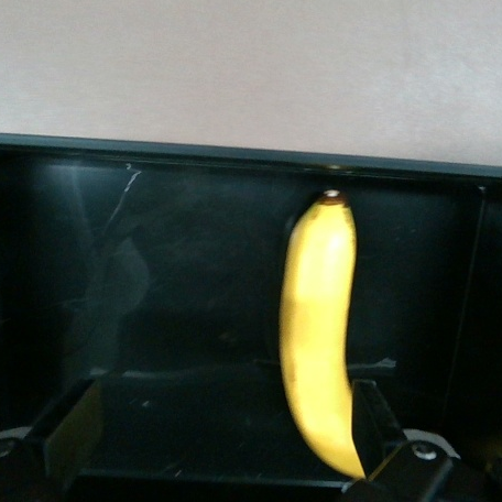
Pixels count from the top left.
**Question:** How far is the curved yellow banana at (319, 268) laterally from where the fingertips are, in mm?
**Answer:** 46 millimeters right to line up with the curved yellow banana at (319, 268).

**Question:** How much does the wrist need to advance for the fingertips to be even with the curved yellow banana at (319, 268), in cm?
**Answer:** Roughly 6.9 centimeters.

